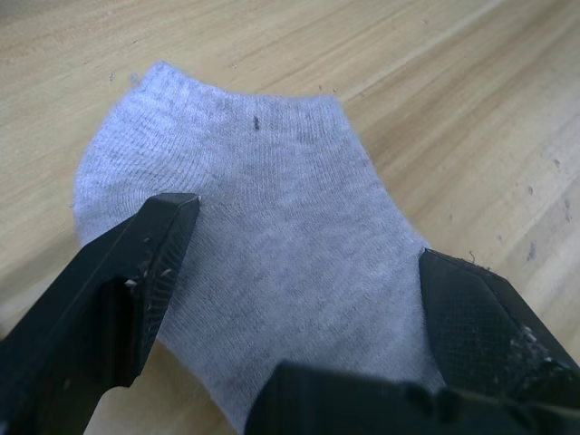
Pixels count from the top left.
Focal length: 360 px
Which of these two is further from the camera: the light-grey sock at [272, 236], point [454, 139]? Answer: The more distant is point [454, 139].
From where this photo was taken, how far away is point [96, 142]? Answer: It's about 12.2 centimeters away.
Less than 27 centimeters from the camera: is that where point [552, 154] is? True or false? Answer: true
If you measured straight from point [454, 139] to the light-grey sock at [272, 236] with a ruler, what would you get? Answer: I'd say 8.7 centimeters.
